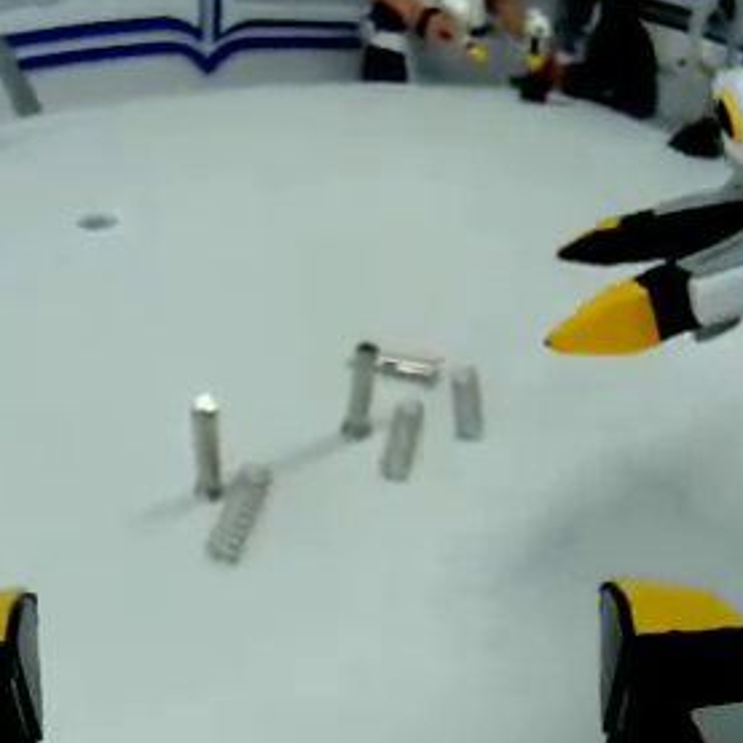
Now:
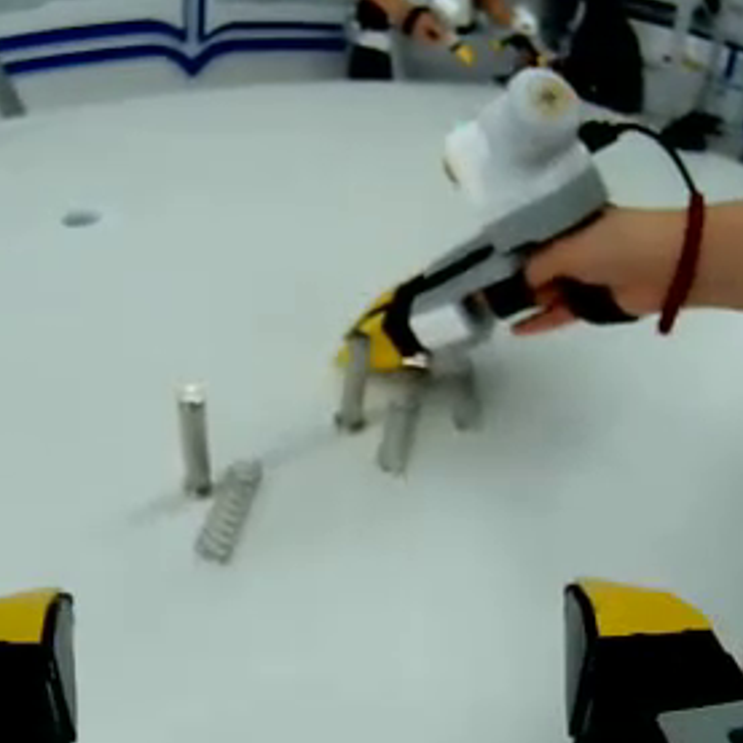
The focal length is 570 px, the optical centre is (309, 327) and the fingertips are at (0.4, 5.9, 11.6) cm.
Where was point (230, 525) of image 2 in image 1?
[240, 527]
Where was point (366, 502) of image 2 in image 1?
[371, 508]
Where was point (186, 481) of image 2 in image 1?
[197, 484]
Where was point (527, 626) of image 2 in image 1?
[529, 631]
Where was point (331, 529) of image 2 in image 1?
[336, 533]
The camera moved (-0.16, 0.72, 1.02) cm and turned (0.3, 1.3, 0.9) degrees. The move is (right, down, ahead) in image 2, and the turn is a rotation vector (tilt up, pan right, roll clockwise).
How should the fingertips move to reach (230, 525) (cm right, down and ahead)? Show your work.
In image 1: (240, 527)
Lens distortion: small
Corrected for the turn = (240, 527) rotated by (-0.3, -1.3, -0.9) degrees = (230, 532)
Parallax in y = 532 − 525 = 7 px, too small to triangulate
Estimated depth ≈ 24.4 cm
Right of the camera ≈ -3.5 cm
Down from the camera ≈ 8.9 cm
From the fingertips = (right, down, depth) − fingertips = (-3.5, 8.9, 24.4) − (0.4, 5.9, 11.6) = (-3.9, 3.0, 12.8) cm
Would closing now pinch that exact spot? no
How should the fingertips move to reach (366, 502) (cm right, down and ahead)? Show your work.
In image 1: (371, 508)
Lens distortion: small
Corrected for the turn = (371, 508) rotated by (-0.3, -1.3, -0.9) degrees = (361, 510)
Parallax in y = 510 − 502 = 8 px, too small to triangulate
Estimated depth ≈ 26.2 cm
Right of the camera ≈ 2.7 cm
Down from the camera ≈ 8.4 cm
From the fingertips = (right, down, depth) − fingertips = (2.7, 8.4, 26.2) − (0.4, 5.9, 11.6) = (2.3, 2.5, 14.6) cm
Would closing now pinch that exact spot? no
